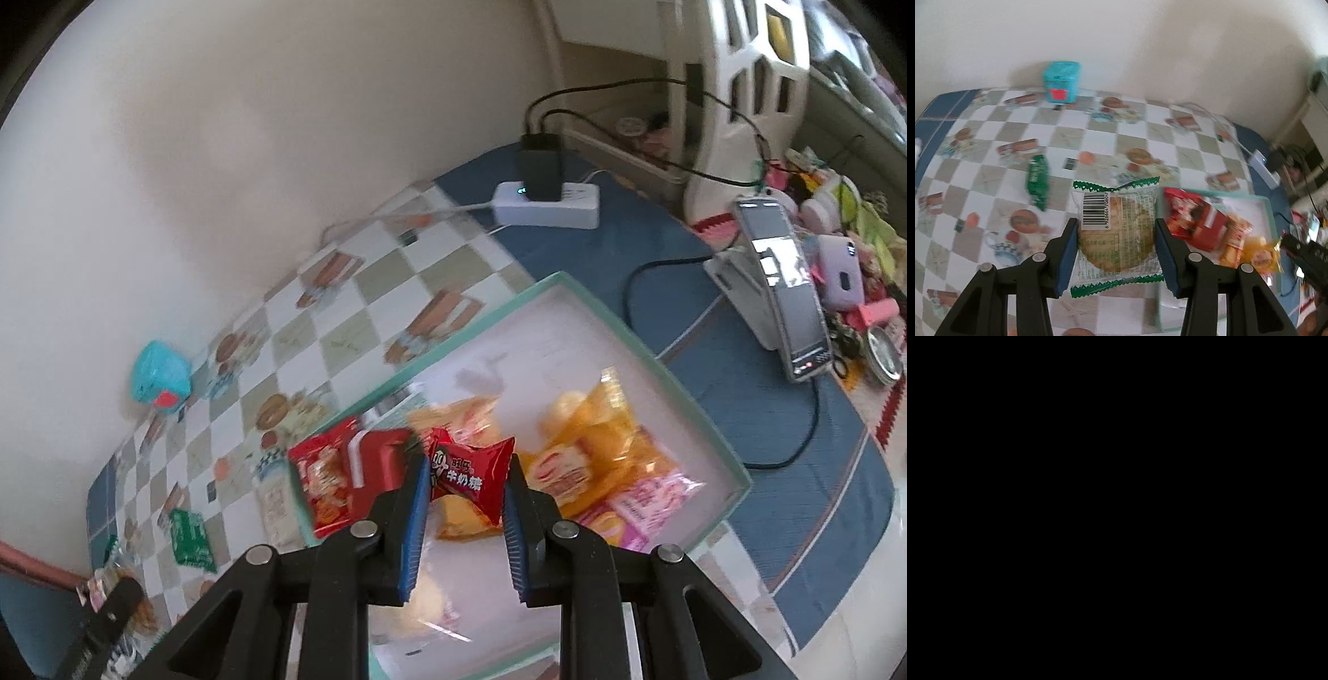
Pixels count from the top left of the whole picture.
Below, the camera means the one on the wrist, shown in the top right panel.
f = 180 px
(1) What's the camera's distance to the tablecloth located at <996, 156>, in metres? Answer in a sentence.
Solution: The tablecloth located at <996, 156> appears at a camera distance of 0.305 m.
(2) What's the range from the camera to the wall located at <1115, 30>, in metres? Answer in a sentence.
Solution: The range from the camera to the wall located at <1115, 30> is 0.335 m.
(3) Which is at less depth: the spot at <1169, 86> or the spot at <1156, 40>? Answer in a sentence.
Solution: Between the spot at <1169, 86> and the spot at <1156, 40>, the one more in the foreground is the spot at <1156, 40>.
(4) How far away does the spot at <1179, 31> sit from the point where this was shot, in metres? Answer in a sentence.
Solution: In this image, the depth of the spot at <1179, 31> is roughly 0.322 m.
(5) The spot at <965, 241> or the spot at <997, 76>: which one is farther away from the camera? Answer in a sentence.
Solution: Comparing the spot at <965, 241> with the spot at <997, 76>, the object at greater depth is the spot at <997, 76>.
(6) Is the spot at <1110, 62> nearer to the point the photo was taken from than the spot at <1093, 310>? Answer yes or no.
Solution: No.
